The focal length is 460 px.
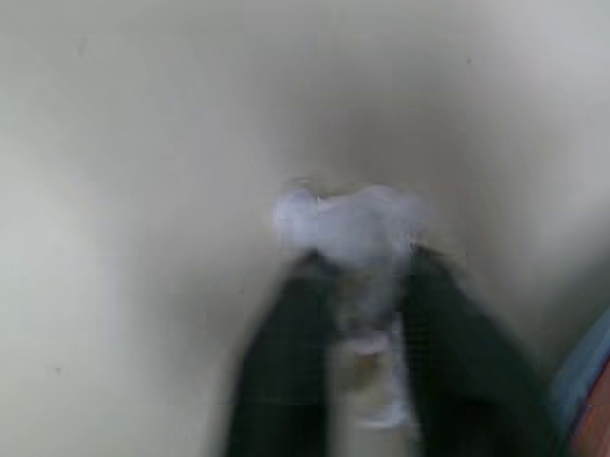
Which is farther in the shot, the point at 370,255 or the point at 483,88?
the point at 483,88

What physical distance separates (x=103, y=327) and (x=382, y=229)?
61 mm

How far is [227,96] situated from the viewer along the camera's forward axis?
0.354 ft

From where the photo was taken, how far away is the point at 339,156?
0.113 metres

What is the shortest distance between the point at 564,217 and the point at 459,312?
8.5 centimetres

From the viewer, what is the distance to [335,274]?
0.088m

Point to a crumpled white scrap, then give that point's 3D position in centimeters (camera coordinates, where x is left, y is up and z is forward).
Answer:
(347,218), at (-0.8, 0.2, 9.1)

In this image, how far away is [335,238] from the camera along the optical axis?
9.0 centimetres

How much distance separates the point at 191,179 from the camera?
0.341 ft

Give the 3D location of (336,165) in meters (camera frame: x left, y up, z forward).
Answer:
(-0.008, 0.016, 0.112)

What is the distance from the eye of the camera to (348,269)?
0.088 m

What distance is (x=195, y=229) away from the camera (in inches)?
4.04

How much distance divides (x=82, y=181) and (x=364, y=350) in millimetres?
69

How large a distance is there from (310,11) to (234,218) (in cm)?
5.6

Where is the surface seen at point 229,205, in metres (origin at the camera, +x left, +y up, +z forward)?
(0.017, 0.005, 0.105)

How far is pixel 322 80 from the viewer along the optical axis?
0.114 m
